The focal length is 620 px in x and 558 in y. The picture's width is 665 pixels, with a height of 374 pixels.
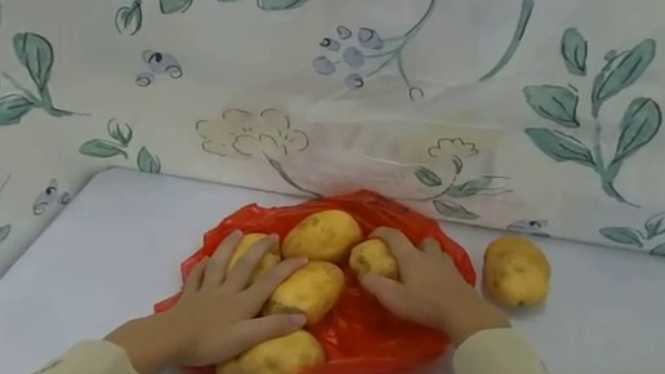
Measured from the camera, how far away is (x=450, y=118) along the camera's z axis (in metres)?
0.615

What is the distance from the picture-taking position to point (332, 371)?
0.558m

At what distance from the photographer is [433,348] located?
59.3 cm

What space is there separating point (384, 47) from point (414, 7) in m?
0.056

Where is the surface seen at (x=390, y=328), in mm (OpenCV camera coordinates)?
(56, 149, 615)

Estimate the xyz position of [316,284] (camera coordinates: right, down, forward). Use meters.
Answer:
(-0.014, 0.101, 0.603)

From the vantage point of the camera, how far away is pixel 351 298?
63.9 centimetres

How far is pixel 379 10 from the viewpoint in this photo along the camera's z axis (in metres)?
0.553

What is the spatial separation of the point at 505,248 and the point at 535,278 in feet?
0.145

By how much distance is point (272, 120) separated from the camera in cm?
68.3

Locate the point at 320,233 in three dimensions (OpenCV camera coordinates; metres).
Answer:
(-0.011, 0.052, 0.647)

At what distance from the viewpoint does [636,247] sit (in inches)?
28.24

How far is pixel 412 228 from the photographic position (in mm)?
698

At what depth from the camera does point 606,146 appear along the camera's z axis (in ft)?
1.981

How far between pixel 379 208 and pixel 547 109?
21.6 centimetres
